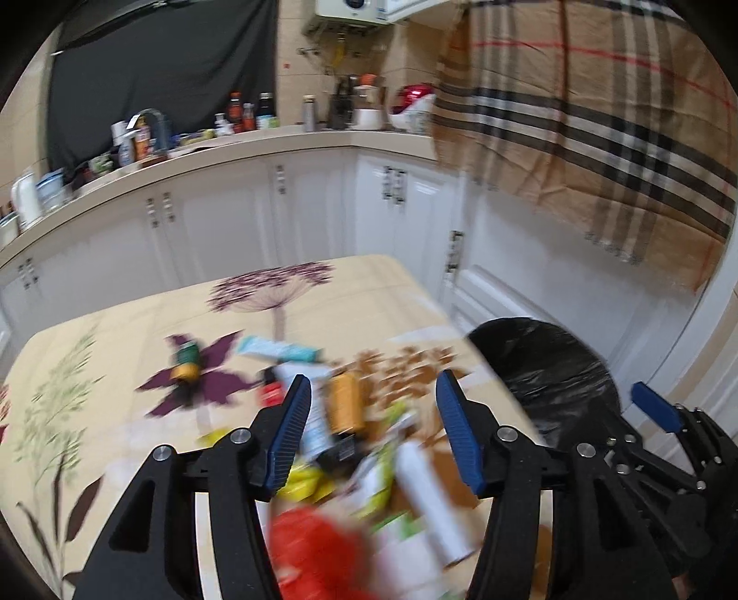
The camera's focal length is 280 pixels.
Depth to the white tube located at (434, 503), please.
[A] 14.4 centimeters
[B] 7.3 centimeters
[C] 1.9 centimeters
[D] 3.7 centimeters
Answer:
A
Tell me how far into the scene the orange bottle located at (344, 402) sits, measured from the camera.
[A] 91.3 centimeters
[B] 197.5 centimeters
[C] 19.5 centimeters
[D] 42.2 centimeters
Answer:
C
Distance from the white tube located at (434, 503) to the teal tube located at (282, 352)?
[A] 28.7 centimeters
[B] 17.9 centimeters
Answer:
B
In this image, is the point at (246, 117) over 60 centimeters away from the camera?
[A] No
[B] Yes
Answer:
B
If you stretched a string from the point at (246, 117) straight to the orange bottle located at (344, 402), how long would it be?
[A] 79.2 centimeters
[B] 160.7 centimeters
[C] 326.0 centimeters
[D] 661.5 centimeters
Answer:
B
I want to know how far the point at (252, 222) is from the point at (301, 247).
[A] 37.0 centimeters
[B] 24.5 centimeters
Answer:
B
